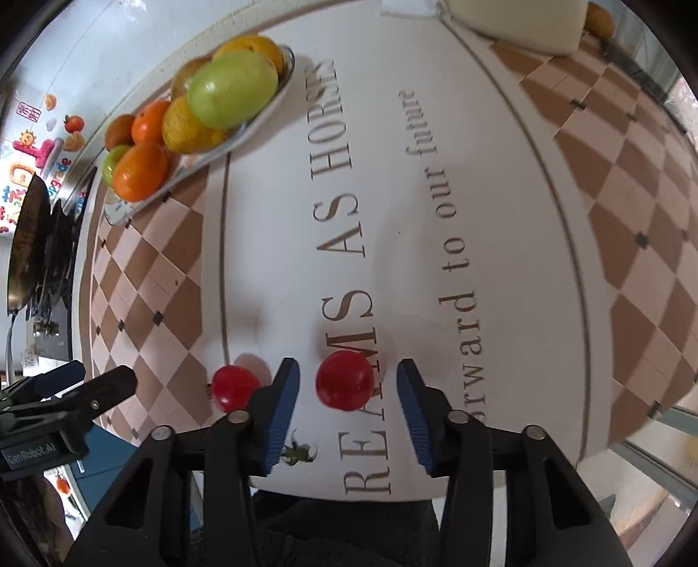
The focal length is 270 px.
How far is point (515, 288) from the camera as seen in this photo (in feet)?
0.41

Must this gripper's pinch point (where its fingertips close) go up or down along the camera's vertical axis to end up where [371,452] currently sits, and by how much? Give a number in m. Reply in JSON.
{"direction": "down", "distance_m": 0.052}

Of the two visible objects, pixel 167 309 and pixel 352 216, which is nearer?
pixel 352 216

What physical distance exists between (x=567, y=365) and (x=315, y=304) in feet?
0.50

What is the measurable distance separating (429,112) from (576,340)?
0.17m

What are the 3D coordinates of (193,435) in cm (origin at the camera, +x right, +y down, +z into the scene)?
(-4.9, 4.5, 6.8)

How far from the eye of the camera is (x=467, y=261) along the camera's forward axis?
133 millimetres

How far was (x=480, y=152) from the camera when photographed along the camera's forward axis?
0.14m

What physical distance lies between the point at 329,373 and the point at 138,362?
0.21 meters

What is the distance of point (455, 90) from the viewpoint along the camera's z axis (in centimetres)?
14.3

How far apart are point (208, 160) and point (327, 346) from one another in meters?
0.17

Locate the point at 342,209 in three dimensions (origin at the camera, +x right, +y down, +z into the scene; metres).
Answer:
(-0.003, -0.052, 0.155)

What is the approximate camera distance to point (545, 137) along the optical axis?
122mm

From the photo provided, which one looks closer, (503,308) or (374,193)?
(503,308)

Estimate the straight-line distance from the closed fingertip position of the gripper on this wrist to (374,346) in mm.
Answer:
20

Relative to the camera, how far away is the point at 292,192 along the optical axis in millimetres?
167

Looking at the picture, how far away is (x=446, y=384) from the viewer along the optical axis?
5.06 inches

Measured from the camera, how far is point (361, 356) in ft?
0.43

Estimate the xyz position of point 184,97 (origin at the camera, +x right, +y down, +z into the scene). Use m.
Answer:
(-0.129, -0.157, 0.139)

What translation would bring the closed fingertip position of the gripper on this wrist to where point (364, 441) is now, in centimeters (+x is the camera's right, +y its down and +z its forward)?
(0.9, 4.5, 0.7)

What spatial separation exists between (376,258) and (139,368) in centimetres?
24.4

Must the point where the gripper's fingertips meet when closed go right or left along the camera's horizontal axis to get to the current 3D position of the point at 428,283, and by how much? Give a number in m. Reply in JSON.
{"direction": "right", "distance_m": 0.041}

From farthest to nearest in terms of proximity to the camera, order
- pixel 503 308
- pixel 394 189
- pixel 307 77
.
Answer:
pixel 307 77 → pixel 394 189 → pixel 503 308

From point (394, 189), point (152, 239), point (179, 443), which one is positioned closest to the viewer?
point (179, 443)

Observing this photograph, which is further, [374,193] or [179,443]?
[374,193]

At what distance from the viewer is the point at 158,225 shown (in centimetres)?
20.9

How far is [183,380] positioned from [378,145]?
223 mm
